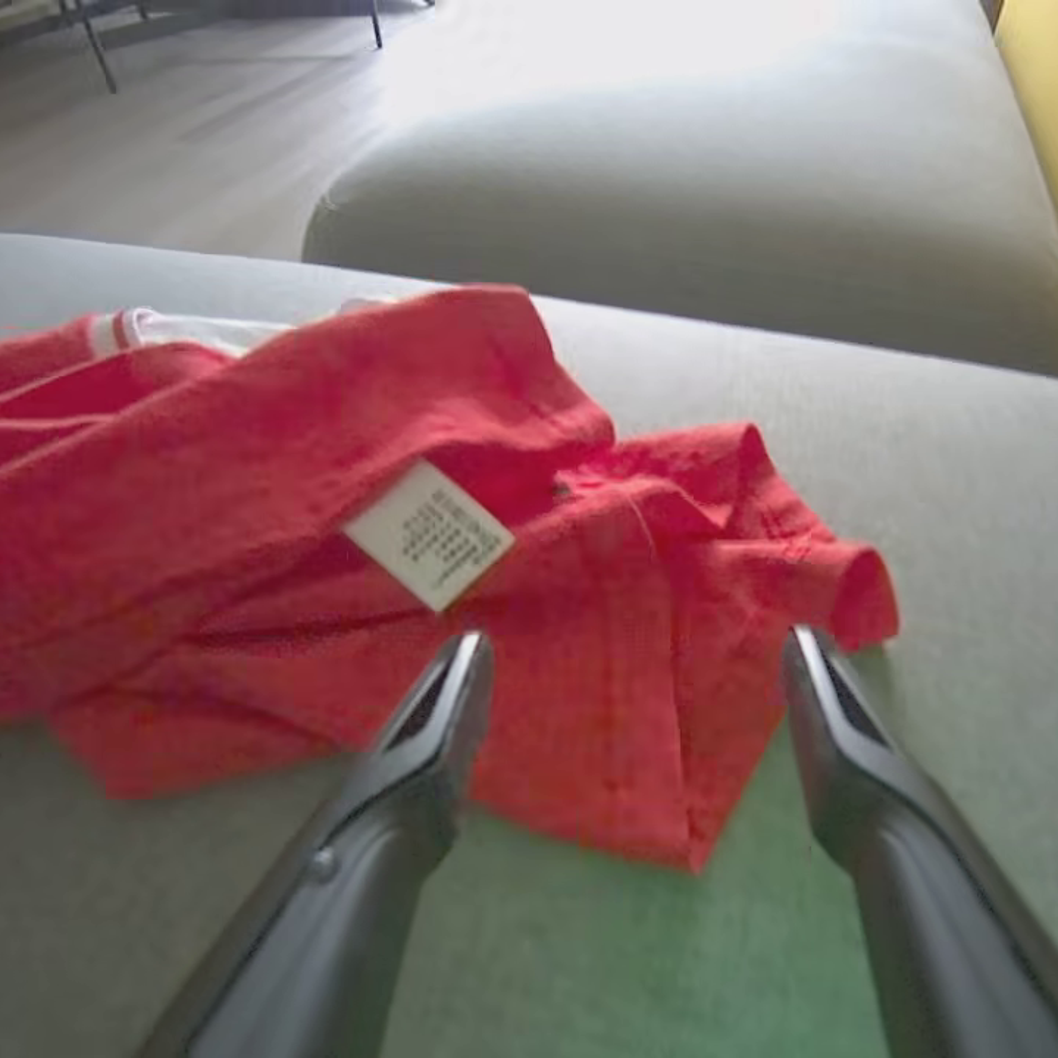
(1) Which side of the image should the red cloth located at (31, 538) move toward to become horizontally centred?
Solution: right
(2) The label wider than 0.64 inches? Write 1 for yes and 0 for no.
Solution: 1
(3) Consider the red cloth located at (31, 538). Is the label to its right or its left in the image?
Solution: right
